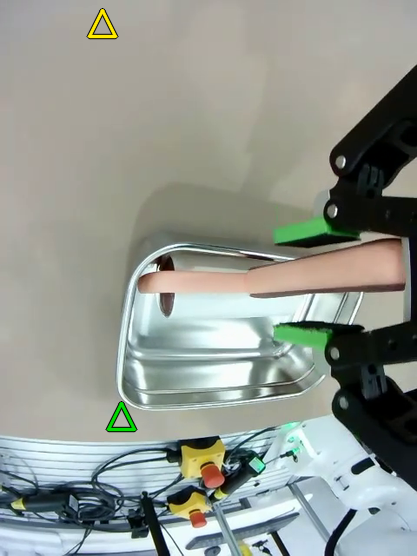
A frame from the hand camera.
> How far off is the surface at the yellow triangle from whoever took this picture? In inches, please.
Close to 5.6 inches.
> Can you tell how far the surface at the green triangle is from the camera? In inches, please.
Approximately 11.2 inches.
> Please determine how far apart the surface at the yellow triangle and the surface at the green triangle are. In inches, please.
About 13.0 inches apart.
